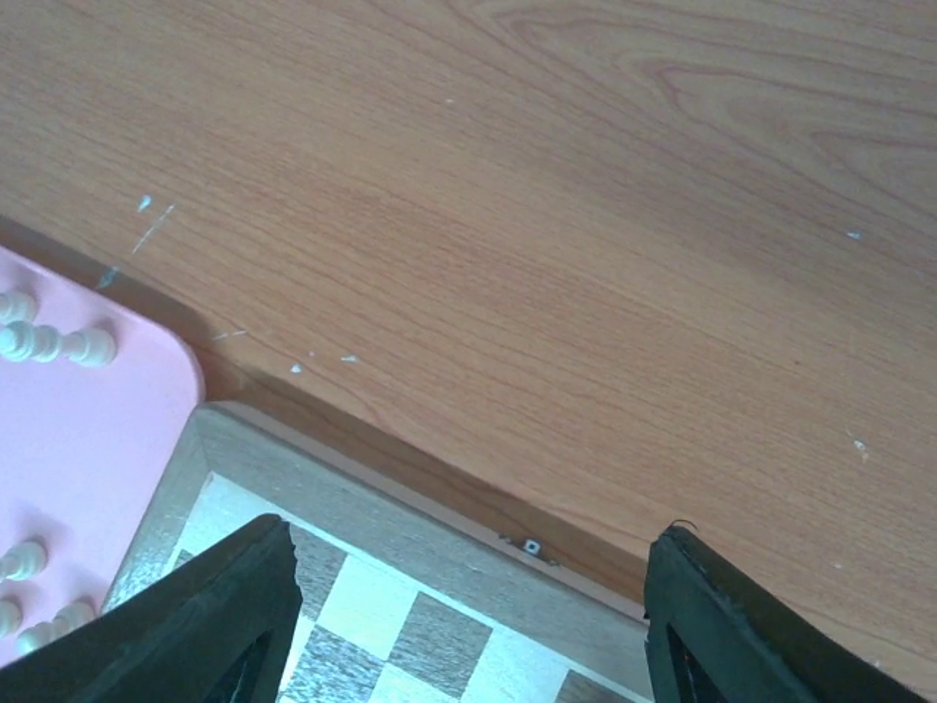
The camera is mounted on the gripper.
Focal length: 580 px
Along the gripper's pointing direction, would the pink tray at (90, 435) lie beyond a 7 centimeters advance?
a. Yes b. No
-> a. Yes
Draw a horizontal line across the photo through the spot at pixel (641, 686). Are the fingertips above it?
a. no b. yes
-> b. yes
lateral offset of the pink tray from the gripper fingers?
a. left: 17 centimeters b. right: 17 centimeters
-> a. left: 17 centimeters
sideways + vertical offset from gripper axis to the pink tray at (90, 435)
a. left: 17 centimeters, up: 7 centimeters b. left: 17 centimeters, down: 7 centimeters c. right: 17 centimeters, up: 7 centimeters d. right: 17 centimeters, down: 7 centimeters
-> b. left: 17 centimeters, down: 7 centimeters
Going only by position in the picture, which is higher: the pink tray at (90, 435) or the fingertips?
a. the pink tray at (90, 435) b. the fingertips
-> a. the pink tray at (90, 435)
